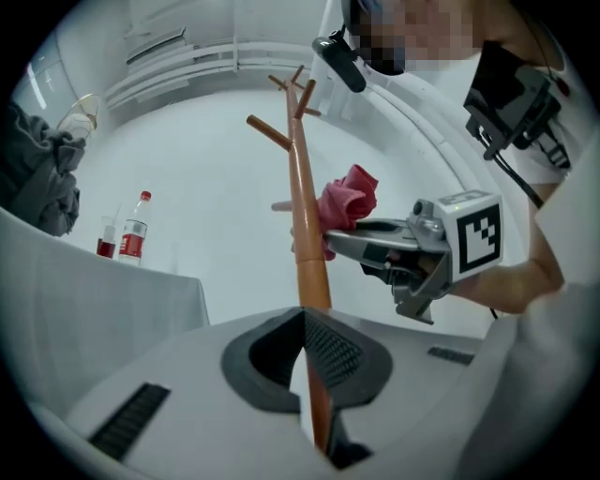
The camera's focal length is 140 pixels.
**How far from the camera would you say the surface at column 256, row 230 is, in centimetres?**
44.1 cm

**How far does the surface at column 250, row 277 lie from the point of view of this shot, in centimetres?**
39.5 cm

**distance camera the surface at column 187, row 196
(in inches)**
16.9 in

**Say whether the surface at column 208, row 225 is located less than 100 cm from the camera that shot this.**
yep

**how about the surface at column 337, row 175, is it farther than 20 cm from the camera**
yep

